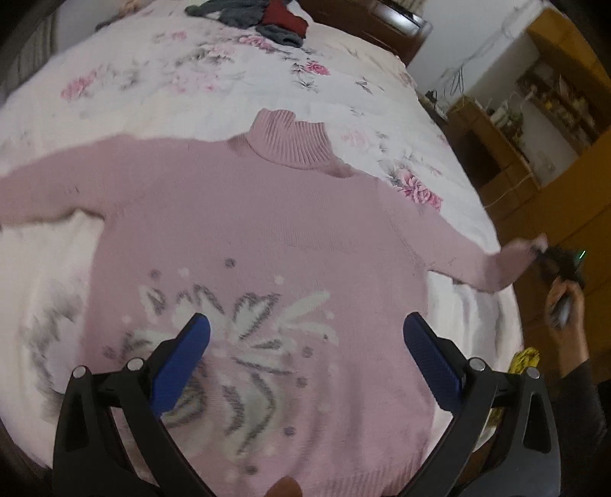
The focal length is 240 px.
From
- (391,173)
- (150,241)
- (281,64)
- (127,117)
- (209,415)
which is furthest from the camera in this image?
(281,64)

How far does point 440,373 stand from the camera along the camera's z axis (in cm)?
7.6

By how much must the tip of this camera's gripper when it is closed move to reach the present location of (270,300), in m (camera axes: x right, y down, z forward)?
(-0.038, 0.017, 0.110)

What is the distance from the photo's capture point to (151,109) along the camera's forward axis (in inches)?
11.39

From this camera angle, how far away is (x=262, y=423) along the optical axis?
0.585 ft

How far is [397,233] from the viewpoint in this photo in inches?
14.31

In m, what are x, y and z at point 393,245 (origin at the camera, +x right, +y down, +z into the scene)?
(0.134, -0.009, 0.346)

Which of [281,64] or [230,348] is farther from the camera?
[281,64]

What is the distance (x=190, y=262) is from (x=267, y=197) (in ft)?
0.449

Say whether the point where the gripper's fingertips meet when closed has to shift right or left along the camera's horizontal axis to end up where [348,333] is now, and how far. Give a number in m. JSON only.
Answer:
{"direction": "right", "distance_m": 0.048}

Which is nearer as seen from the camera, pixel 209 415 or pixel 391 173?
pixel 209 415

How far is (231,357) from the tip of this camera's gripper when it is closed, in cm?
11.7

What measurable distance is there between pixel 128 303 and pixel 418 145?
29.73 inches

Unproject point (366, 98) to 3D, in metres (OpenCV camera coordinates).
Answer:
(0.192, -0.493, 0.623)

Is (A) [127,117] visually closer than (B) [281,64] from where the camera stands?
Yes

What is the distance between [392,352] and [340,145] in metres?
0.388

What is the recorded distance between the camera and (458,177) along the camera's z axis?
658 mm

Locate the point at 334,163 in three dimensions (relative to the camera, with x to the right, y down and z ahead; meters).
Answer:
(0.050, -0.157, 0.396)

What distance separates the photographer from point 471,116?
4.728 ft

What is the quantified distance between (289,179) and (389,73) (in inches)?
48.21

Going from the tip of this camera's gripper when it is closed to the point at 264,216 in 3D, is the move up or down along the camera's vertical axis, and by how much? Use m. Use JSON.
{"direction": "up", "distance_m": 0.078}

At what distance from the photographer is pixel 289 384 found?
20.6cm

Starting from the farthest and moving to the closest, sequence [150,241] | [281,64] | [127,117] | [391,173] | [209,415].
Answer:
[281,64], [391,173], [127,117], [150,241], [209,415]

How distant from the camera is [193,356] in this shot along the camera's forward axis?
0.096m

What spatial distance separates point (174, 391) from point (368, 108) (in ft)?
2.451

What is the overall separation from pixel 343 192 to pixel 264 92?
32.2 cm

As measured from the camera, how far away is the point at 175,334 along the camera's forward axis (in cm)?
18.4
